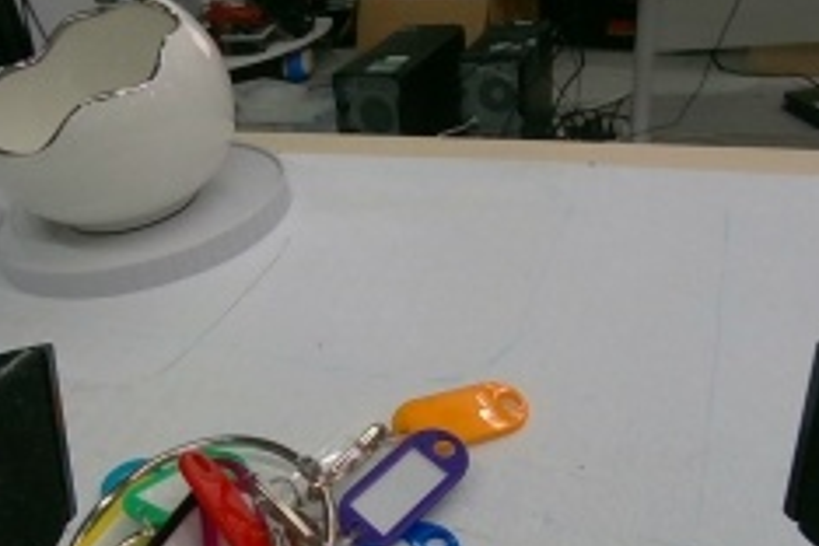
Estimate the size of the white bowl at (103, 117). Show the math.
Physical size ≈ 12.6 cm
Edges: (10, 199), (214, 46)
Size in pixels = sqrt((214 - 10)^2 + (199 - 46)^2) = 255 px
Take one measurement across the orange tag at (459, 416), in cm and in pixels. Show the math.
Physical size ≈ 4.6 cm
Edges: (398, 432), (524, 401)
Size in pixels = sqrt((524 - 398)^2 + (432 - 401)^2) = 130 px
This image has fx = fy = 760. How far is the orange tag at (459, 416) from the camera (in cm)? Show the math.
Distance = focal length * physical size / size in pixels = 760 * 4.6 / 130 = 26.9 cm
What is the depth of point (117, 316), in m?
0.356
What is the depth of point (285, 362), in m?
0.307
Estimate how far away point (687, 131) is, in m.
1.976
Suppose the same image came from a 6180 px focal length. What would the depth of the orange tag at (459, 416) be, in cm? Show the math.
Distance = focal length * physical size / size in pixels = 6180 * 4.6 / 130 = 218.7 cm
